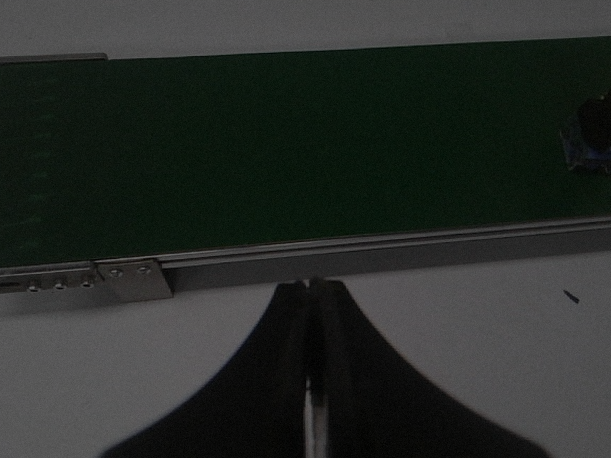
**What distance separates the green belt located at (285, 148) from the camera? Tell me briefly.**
Close to 34.0 centimetres.

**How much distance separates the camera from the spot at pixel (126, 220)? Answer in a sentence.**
The depth is 31.1 centimetres.

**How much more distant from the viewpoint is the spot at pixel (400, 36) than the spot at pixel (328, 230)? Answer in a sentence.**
The gap is 16.3 centimetres.

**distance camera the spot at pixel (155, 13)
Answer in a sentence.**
I'd estimate 47.0 centimetres.

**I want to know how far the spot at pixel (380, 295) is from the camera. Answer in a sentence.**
It's about 37.7 centimetres away.

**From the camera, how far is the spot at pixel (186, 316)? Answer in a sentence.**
I'd say 36.0 centimetres.

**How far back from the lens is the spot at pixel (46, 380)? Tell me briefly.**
About 33.7 centimetres from the camera.

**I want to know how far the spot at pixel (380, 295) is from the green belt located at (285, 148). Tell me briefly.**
Around 12.6 centimetres, point to point.

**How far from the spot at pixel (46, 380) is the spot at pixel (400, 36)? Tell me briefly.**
Around 39.9 centimetres.

